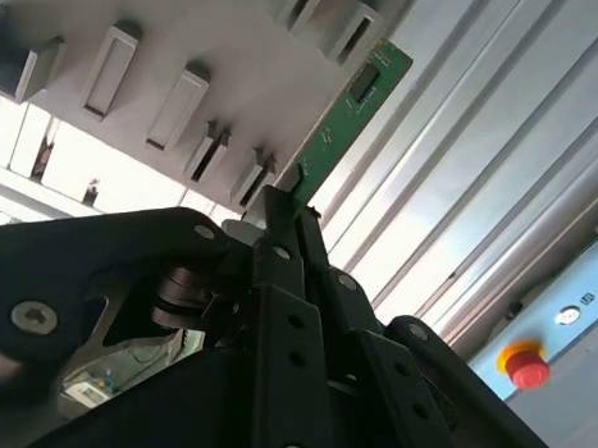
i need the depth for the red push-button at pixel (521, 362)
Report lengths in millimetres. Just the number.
379
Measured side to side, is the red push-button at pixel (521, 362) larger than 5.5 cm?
No
